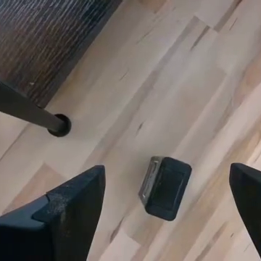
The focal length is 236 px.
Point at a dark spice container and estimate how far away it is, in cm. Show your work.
Pixel: (164, 186)
Endpoints: (153, 215), (173, 159)
Apparent size = √((173 - 153)² + (215 - 159)²) = 59 px
Physical size ≈ 5.7 cm
Depth = focal length · physical size / apparent size = 236 · 5.7 / 59 = 22.8 cm
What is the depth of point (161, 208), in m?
0.224
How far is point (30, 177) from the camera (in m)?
0.291
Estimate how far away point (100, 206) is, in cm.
9.9
